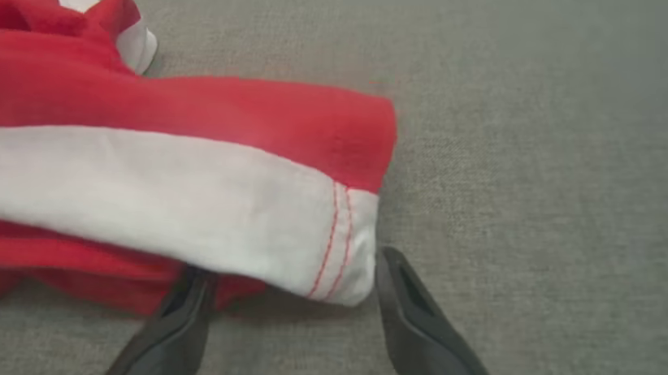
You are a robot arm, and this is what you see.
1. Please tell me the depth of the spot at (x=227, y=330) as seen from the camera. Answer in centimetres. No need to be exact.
~11 cm
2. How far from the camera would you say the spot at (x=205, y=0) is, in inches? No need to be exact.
~10 in
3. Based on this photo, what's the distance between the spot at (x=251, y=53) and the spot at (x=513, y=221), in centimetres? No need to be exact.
~14 cm
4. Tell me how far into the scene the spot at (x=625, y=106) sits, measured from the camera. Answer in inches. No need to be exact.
~6 in
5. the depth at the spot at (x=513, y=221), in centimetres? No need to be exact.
~12 cm
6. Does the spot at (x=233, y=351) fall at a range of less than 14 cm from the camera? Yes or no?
Yes
